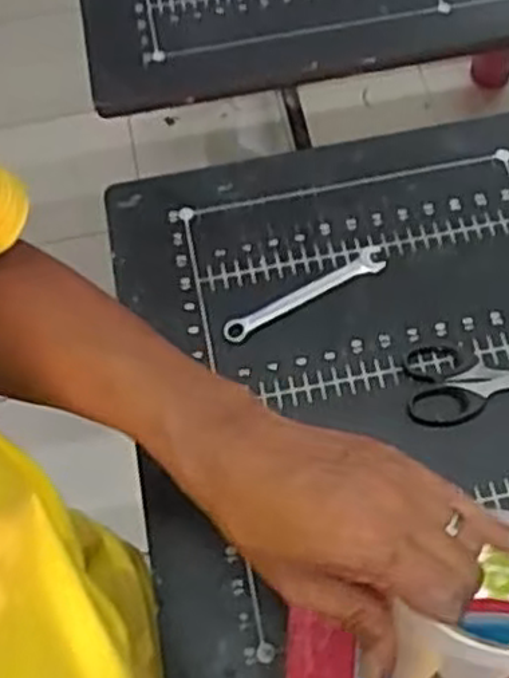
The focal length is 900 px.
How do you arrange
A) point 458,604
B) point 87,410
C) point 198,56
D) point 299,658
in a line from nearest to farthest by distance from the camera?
1. point 458,604
2. point 87,410
3. point 299,658
4. point 198,56

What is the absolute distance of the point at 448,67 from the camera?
198.8 centimetres

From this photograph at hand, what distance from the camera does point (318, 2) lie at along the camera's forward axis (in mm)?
803

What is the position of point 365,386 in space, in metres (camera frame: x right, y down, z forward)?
(0.075, 0.032, 0.613)

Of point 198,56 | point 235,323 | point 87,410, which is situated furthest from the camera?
point 198,56

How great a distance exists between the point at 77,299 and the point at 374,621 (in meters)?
0.212

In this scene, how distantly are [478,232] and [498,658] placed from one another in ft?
1.248

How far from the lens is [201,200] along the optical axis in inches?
27.53

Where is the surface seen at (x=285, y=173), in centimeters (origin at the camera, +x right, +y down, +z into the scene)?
(2.5, -12.9, 69.7)

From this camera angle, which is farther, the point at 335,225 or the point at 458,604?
the point at 335,225

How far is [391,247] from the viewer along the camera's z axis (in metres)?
0.661

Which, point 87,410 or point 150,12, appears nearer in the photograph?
point 87,410

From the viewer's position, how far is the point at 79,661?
14.72 inches

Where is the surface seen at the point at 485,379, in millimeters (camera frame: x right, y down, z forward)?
(156, 27, 601)

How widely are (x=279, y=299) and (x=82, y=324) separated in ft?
0.736

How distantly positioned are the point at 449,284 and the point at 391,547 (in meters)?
0.320

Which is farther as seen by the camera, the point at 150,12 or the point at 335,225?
the point at 150,12

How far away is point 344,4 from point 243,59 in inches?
4.59

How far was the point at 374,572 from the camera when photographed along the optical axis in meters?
0.361

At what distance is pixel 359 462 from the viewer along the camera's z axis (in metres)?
0.391

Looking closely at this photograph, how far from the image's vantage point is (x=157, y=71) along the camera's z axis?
767 millimetres

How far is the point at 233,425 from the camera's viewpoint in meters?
0.408

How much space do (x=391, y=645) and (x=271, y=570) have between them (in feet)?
0.195
